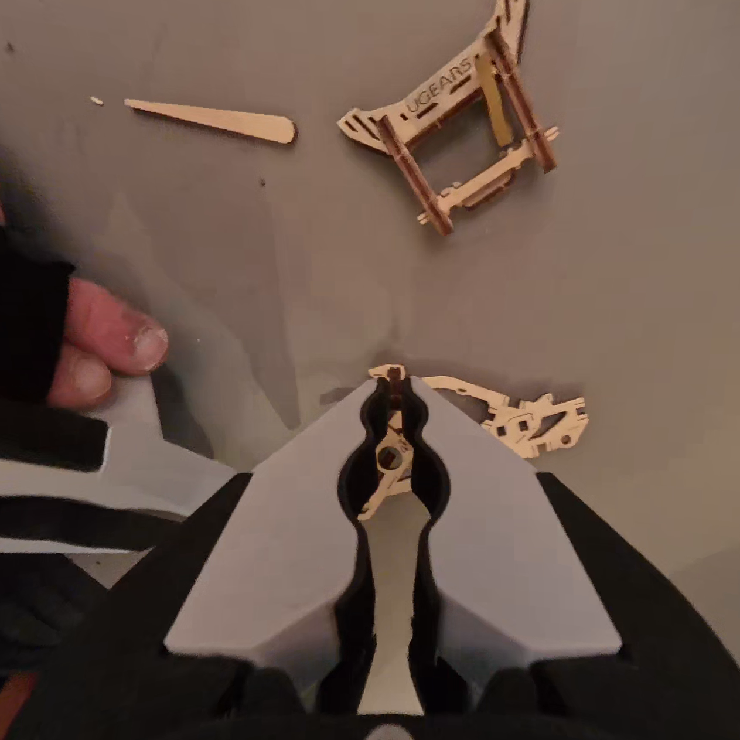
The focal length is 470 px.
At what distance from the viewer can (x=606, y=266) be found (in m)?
0.149

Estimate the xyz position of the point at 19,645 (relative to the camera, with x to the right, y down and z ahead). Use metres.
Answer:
(-0.245, 0.197, 0.323)

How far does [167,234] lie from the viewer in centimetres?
17.8

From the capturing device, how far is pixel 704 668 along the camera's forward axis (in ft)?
0.178

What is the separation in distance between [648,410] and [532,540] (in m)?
0.113

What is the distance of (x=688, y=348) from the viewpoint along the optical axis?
15.1cm

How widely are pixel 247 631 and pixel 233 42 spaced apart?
0.517 feet

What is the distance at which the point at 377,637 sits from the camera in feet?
0.771

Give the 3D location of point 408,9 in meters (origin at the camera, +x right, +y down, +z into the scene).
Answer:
(0.011, -0.093, 0.139)

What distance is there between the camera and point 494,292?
6.27 inches

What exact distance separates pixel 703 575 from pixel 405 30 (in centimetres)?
22.3

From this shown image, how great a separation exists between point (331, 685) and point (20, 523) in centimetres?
18.0

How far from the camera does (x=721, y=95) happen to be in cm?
12.8

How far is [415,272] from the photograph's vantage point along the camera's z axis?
163 mm

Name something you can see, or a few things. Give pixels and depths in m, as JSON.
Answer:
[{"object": "tapered wooden stick", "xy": [217, 118], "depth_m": 0.156}, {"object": "small boxy wooden sub-assembly", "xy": [460, 133], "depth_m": 0.146}, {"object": "grey table", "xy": [685, 261], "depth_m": 0.143}]
